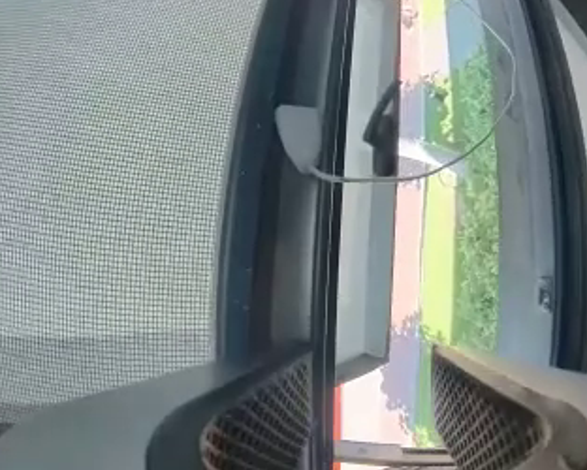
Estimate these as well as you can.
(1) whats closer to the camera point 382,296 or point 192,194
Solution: point 192,194
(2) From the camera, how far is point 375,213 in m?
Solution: 0.490
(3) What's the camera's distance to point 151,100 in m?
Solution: 0.297
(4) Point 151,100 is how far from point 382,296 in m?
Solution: 0.440
